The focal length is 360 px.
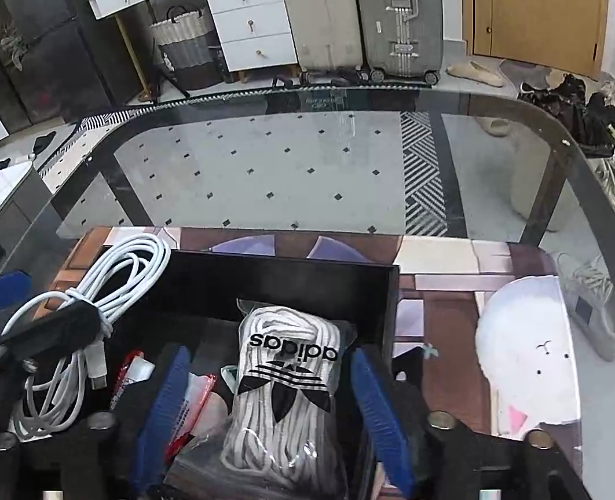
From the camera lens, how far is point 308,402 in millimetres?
152

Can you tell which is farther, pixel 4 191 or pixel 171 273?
pixel 4 191

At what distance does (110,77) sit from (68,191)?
1.67m

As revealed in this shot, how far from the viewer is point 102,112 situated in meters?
1.76

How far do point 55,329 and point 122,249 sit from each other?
79 mm

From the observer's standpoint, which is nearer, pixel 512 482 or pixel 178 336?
pixel 512 482

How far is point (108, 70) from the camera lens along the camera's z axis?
1584mm

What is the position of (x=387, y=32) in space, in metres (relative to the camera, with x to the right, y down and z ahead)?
(0.351, -0.894, 1.251)

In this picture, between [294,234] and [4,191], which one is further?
[4,191]

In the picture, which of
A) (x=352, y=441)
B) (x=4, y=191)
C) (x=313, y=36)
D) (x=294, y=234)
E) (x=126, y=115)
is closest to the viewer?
(x=352, y=441)

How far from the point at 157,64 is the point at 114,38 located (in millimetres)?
320

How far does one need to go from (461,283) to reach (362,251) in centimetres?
7.7

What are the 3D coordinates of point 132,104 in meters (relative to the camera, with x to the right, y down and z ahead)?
(-0.995, -0.862, 1.769)

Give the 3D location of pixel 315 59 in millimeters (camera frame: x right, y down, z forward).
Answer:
(55, -855, 1440)

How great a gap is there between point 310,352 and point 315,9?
150.9 cm

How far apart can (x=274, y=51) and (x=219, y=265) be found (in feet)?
5.13

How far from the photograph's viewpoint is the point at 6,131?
200.6cm

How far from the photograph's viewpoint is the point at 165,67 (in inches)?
68.36

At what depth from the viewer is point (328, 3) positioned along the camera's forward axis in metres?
1.22

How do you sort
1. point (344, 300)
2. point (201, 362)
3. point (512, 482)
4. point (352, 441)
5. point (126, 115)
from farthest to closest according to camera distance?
point (126, 115), point (201, 362), point (344, 300), point (352, 441), point (512, 482)

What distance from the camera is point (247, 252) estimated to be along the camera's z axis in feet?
0.90

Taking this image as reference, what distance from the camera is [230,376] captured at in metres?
0.19

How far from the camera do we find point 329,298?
0.18 meters
